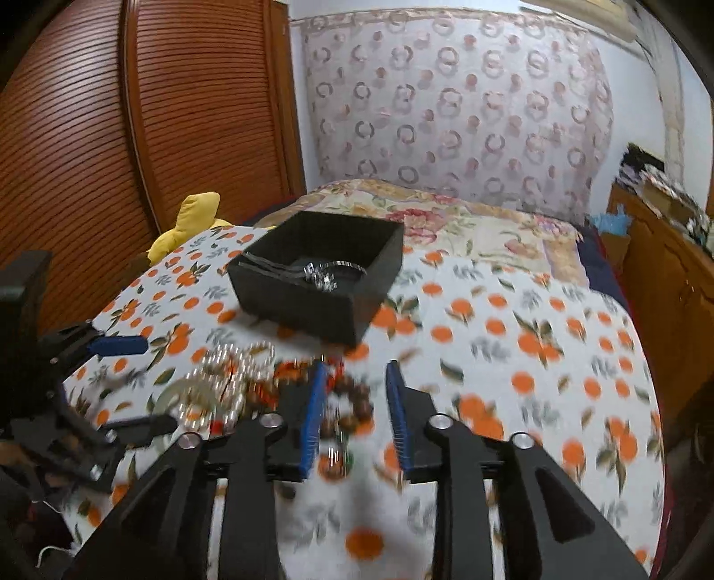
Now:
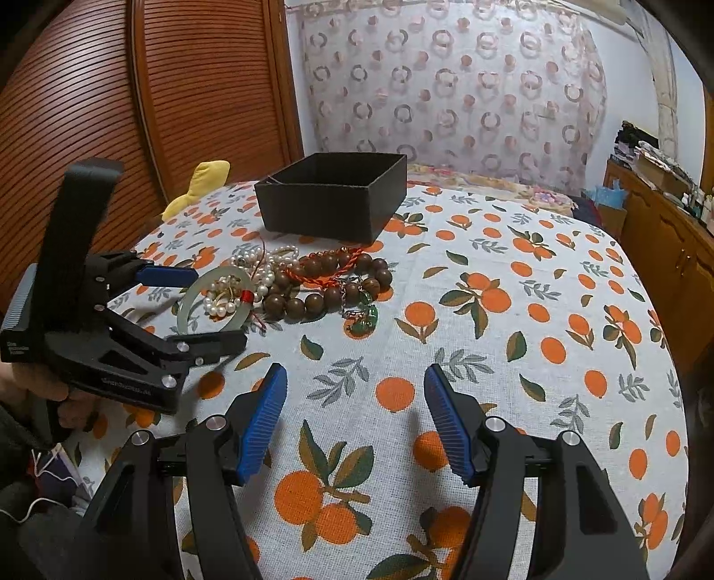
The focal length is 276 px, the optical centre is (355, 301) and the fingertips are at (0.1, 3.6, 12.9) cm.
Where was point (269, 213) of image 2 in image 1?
[244, 297]
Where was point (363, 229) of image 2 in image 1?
[347, 335]
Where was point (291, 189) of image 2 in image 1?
[266, 280]
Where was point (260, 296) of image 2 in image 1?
[229, 426]
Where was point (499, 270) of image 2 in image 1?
[497, 387]
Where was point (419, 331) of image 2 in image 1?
[396, 479]
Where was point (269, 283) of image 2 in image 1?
[239, 409]
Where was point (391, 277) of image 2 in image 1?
[373, 410]
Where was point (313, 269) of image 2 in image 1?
[287, 390]
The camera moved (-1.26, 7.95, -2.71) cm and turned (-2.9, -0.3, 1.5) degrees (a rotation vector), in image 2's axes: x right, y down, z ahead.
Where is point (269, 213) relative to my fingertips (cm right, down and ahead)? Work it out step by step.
In image 1: (244, 297)
Lens distortion: too large to triangulate
Estimated depth ≈ 27.2 cm
Right of the camera ≈ -9.1 cm
Down from the camera ≈ -9.3 cm
From the fingertips = (right, down, depth) - fingertips = (-9.1, -9.3, 27.2) - (0.1, 3.6, 12.9) = (-9.2, -12.9, 14.3) cm
Is that point where the fingertips would close? no
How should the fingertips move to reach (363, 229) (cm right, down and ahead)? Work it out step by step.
In image 1: (347, 335)
Lens distortion: small
Without the rotation = (347, 335) rotated by (2.9, 0.3, -1.5) degrees = (349, 321)
Parallax in y = 321 - 229 = 92 px
Pixels from centre = 321 - 301 = 20 px
Depth = (focal length · move down - pixels from centre · move ahead) / parallax = (276 · 7.95 - 20 · (-2.71)) / 92 = (2194.2 - (-54.2)) / 92 = 2248.4 / 92 = 24.4 cm
Right of the camera = (x - centre x) · depth / focal length = (363 - 355) · 24.4 / 276 = 0.7 cm
Down from the camera = (y - centre y) · depth / focal length = (229 - 301) · 24.4 / 276 = -6.4 cm
From the fingertips = (right, down, depth) - fingertips = (0.7, -6.4, 24.4) - (0.1, 3.6, 12.9) = (0.6, -10.0, 11.5) cm
Is that point where the fingertips would close? no
